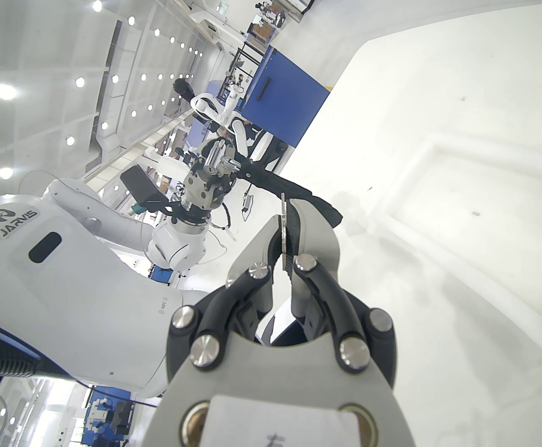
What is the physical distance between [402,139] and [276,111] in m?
1.043

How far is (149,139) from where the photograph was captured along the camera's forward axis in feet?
18.045

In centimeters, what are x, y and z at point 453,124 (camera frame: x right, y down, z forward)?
(28.4, -14.5, 31.9)

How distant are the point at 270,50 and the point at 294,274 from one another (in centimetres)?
145.1

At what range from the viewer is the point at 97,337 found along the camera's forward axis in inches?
12.62

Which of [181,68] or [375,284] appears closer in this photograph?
[375,284]

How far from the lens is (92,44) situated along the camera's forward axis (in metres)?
3.105

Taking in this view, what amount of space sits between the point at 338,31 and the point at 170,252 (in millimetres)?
3760

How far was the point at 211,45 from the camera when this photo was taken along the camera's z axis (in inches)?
225.58

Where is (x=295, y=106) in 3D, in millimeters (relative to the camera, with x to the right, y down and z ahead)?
(113, -669, 1259)

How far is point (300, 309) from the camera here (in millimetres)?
92

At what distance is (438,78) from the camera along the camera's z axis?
37.3 cm

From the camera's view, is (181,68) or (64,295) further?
(181,68)

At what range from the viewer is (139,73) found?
4.611 m

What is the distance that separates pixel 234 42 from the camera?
559.6cm

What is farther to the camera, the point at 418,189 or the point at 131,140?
the point at 131,140

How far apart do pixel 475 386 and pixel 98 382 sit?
0.561 metres

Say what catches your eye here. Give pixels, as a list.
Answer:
- key (283,211)
